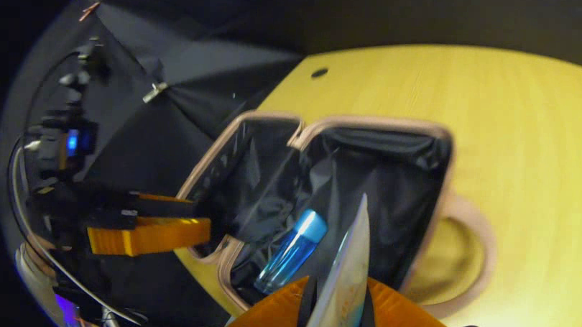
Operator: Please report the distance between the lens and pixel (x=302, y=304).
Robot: It's about 0.097 meters away.
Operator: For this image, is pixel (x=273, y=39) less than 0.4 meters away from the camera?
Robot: Nope
